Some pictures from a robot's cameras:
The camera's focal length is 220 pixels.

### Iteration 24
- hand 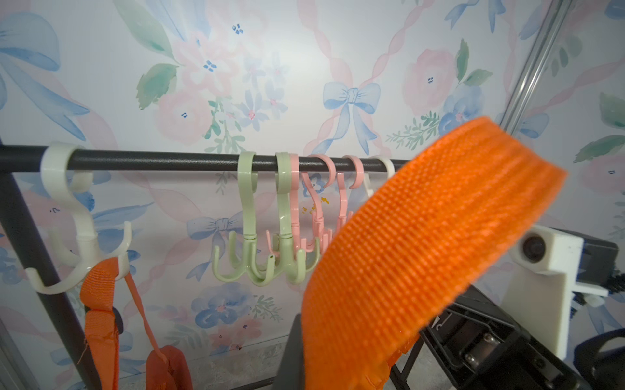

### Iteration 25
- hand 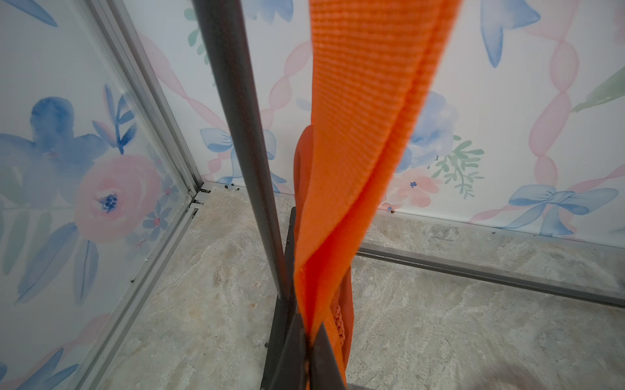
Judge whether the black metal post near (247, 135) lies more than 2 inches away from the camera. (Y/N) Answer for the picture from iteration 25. Y
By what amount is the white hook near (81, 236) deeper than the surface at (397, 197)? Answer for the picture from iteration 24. The camera's distance to the white hook near (81, 236) is greater than its distance to the surface at (397, 197) by 5.1 inches.
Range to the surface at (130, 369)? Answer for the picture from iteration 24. Seen from the camera, the surface at (130, 369) lies at a depth of 21.0 inches.
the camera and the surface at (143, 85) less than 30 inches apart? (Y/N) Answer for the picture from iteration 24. Y
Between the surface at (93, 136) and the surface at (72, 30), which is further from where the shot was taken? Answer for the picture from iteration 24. Between the surface at (72, 30) and the surface at (93, 136), the more distant from the lens is the surface at (93, 136).
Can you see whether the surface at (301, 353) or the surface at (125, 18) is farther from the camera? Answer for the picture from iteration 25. Of the surface at (301, 353) and the surface at (125, 18), the one sitting further away is the surface at (125, 18).
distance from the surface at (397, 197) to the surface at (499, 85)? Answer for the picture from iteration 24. The 3D distance between the surface at (397, 197) and the surface at (499, 85) comes to 30.8 inches.
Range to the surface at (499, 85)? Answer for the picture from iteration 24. The z-distance from the camera to the surface at (499, 85) is 23.4 inches.
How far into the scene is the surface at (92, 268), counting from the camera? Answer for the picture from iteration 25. The camera is separated from the surface at (92, 268) by 12.1 inches.
